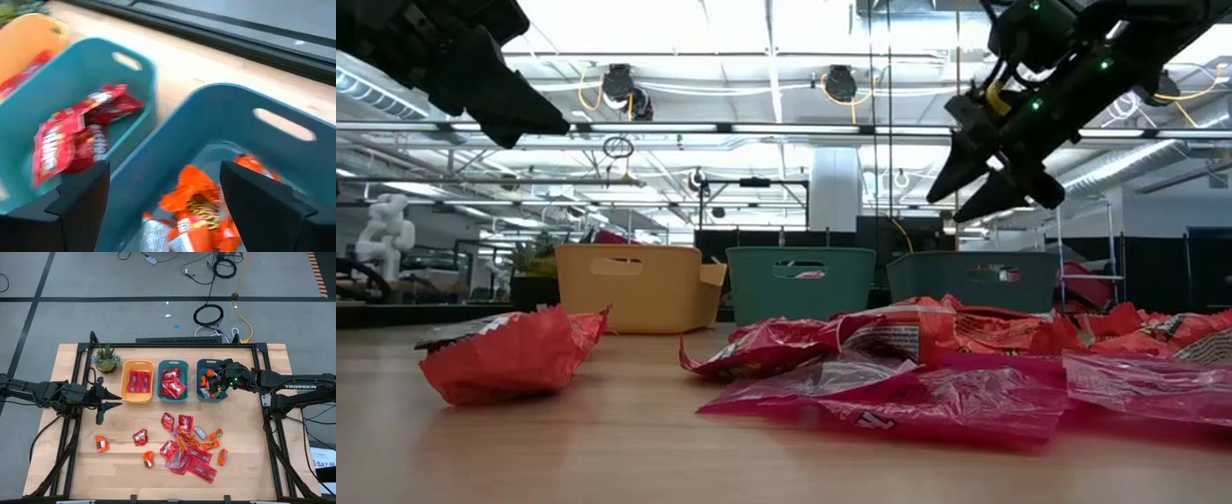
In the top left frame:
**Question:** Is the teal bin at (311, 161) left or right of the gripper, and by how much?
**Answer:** Best guess: 0.121 meters to the right.

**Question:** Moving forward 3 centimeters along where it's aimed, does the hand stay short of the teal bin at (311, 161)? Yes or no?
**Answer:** Yes

